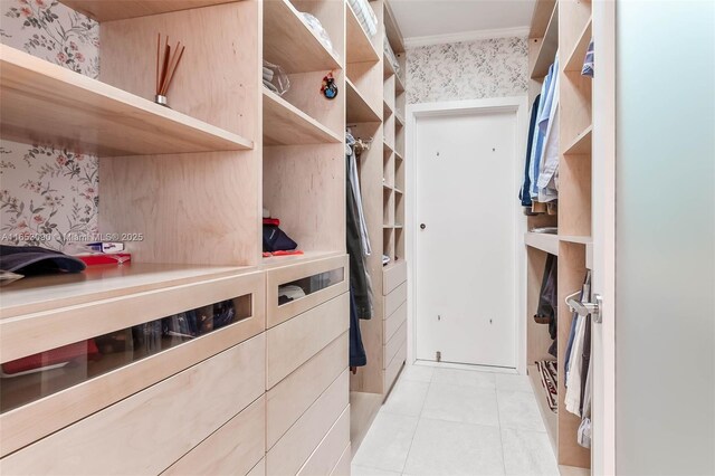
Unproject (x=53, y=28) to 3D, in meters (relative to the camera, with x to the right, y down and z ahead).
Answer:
(-0.70, -0.48, 0.91)

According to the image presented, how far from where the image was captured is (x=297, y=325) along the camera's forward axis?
1.14m

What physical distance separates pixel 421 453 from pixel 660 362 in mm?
1464

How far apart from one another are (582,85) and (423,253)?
1.77 metres

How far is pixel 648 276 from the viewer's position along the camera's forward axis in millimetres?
741

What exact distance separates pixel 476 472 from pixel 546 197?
1.39 m

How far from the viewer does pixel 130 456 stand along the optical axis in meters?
0.60

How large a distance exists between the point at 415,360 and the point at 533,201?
1540mm

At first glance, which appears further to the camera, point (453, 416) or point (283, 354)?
point (453, 416)

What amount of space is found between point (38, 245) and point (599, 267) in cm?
129

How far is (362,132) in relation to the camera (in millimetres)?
2340

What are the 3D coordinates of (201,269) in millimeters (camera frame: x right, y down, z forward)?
(-347, 71, 879)

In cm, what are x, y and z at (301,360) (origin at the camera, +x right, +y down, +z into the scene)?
(-17, 36, 116)

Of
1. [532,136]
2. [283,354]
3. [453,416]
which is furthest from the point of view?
[532,136]

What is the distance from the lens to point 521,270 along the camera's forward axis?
2932 millimetres

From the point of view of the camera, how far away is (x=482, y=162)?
3051 mm

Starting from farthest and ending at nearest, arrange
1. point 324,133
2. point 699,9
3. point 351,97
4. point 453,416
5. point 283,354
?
point 453,416 > point 351,97 > point 324,133 > point 283,354 > point 699,9

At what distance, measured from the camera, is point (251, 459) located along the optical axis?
0.91 m

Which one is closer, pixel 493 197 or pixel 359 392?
pixel 359 392

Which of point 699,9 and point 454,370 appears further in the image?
point 454,370

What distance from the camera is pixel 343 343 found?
1511 millimetres

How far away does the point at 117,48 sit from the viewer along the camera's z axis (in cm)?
102

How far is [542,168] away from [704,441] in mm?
1695
